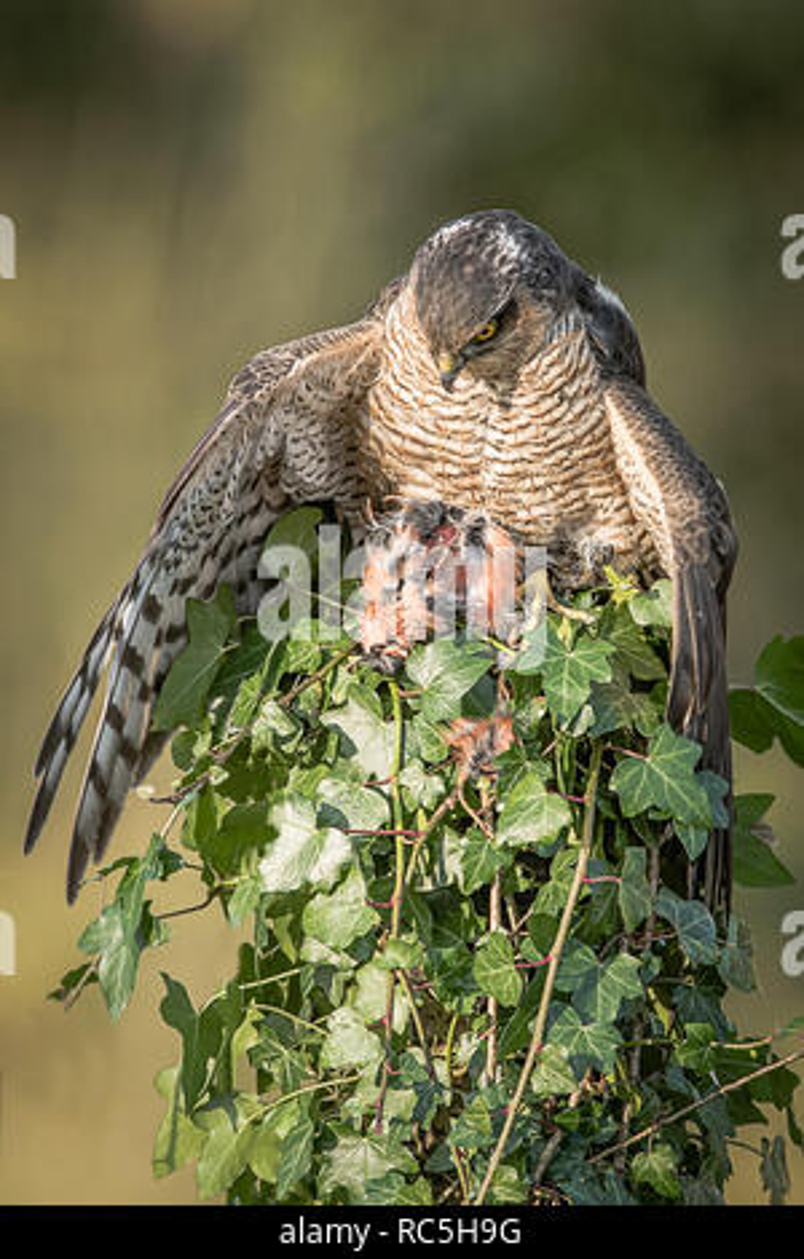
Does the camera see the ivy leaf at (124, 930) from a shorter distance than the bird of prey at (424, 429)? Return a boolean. True
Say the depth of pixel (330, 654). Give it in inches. Approximately 26.7 in.
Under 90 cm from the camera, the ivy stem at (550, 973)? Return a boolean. True
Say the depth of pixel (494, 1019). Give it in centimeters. I'd estimate 63.0 cm.
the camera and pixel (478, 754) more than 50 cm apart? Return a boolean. True
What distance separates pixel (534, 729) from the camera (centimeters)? I'd say 64.8 cm.
